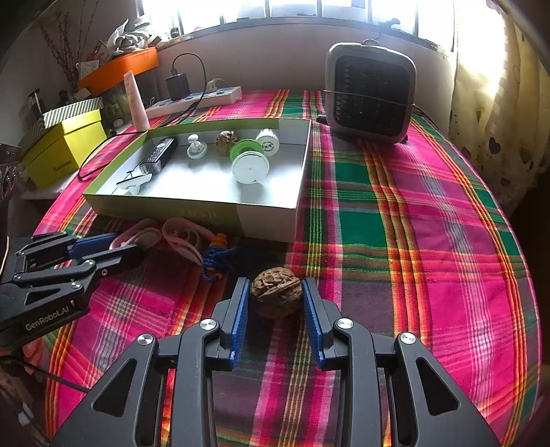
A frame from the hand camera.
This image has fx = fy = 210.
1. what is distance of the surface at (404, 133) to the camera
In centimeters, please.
I'd say 21.5 cm.
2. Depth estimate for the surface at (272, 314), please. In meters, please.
Depth: 0.111 m.
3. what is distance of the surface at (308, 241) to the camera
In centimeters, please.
Around 15.2 cm.
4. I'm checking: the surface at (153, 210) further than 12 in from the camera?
no
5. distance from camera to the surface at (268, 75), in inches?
That's 18.9 in.
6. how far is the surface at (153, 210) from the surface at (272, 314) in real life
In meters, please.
Looks like 0.124 m.
